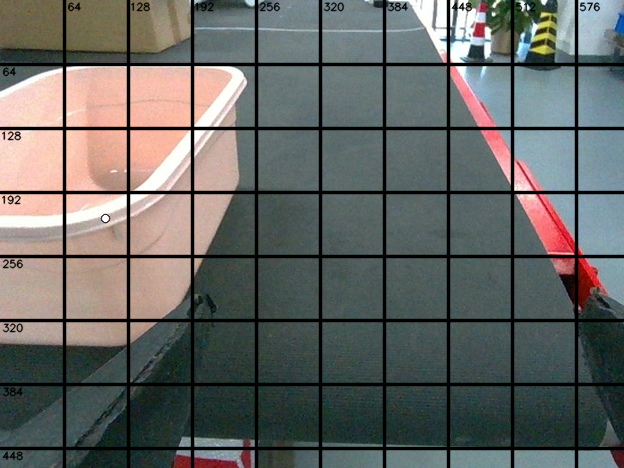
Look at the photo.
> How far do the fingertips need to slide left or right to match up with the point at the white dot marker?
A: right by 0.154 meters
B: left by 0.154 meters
B
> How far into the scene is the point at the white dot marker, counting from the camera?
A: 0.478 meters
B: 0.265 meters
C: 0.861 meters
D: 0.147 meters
B
